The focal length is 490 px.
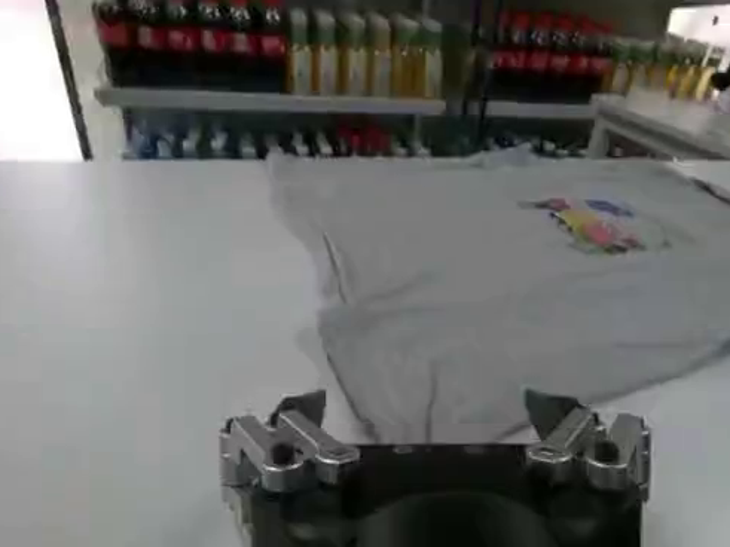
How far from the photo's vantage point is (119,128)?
1530 millimetres

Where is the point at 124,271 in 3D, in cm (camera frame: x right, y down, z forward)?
(-18.5, -0.2, 39.2)

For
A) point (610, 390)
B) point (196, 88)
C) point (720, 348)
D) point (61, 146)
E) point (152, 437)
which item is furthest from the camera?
point (61, 146)

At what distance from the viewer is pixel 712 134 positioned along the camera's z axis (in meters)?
1.012

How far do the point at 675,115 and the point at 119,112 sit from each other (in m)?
1.573

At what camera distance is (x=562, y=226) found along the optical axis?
1.687 feet

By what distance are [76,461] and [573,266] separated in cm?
39.1

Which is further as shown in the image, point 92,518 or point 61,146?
point 61,146

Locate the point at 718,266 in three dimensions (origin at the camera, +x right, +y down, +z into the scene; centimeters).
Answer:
(34.5, -0.7, 45.1)

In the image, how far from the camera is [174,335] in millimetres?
326

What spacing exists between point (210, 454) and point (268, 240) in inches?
9.30

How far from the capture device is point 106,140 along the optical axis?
1518 millimetres

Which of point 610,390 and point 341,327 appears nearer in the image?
point 610,390

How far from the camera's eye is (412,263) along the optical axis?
0.424 metres

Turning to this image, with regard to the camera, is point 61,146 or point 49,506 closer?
point 49,506

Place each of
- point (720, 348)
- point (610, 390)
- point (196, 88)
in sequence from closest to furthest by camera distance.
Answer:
point (610, 390) → point (720, 348) → point (196, 88)

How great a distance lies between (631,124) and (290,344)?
4.083ft

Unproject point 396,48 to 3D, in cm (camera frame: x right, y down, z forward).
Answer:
(8.7, -61.7, 134.6)

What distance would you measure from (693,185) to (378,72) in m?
0.906

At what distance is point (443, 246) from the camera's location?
456 millimetres

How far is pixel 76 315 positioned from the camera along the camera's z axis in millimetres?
339

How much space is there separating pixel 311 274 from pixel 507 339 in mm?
164

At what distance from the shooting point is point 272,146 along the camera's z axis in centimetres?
143.4
